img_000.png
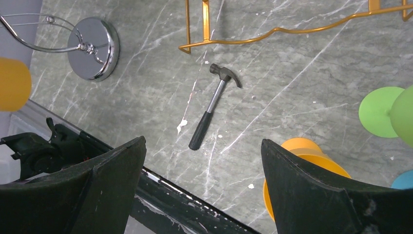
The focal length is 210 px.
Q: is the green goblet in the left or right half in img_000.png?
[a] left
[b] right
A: [b]
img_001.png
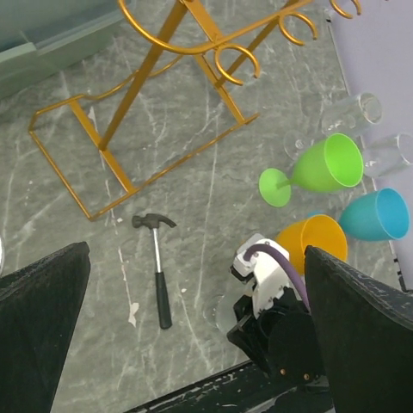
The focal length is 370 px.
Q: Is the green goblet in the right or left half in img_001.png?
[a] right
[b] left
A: [a]
